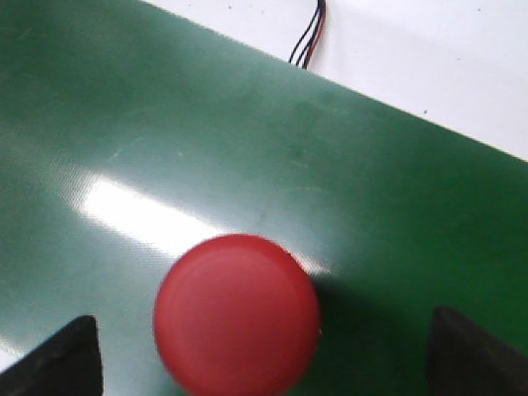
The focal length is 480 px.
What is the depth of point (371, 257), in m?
0.18
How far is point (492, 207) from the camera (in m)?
0.18
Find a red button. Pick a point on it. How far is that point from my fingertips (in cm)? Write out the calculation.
Where the fingertips would meet: at (273, 350), depth: about 11.7 cm
Red button: at (237, 319), depth: about 10.6 cm
Ahead = object depth - fingertip depth = 10.6 - 11.7 = -1.1 cm
Right of the fingertips: about -0.8 cm
Down from the fingertips: about -1.0 cm
Distance = sqrt(ahead^2 + right^2 + down^2) = sqrt((-1.1)^2 + (-0.8)^2 + (-1.0)^2) = 1.7 cm
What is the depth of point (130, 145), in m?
0.19
